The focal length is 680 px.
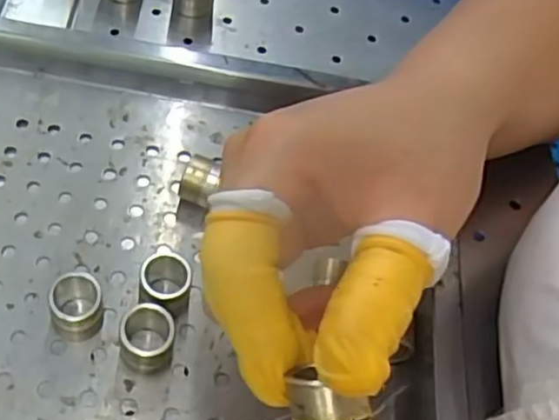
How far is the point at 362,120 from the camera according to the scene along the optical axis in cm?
20.1

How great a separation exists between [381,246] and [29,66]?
0.701ft

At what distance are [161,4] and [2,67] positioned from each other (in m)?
0.098

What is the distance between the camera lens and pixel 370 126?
0.658ft

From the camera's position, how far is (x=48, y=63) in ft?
1.053

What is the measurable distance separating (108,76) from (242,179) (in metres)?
0.165

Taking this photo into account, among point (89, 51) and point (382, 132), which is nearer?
point (382, 132)

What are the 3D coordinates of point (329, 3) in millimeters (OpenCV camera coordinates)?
(27, -119, 395)

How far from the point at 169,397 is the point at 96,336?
0.037m

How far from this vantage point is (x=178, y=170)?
308 mm

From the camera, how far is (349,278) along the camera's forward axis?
18.6 centimetres

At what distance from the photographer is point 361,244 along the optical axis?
0.643 ft

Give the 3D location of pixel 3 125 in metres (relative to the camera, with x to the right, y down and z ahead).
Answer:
(-0.131, -0.040, 0.306)

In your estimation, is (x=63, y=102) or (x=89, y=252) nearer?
(x=89, y=252)

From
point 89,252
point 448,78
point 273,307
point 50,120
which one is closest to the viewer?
point 273,307

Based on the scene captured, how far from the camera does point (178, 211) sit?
299 mm

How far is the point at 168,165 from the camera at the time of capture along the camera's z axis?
1.018 ft

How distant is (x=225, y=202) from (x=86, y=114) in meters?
0.161

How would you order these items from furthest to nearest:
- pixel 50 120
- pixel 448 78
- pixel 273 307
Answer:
pixel 50 120, pixel 448 78, pixel 273 307

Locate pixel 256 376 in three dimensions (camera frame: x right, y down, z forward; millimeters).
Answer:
(-7, 43, 184)

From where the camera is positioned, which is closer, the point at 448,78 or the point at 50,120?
the point at 448,78

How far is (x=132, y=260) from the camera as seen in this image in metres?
0.281
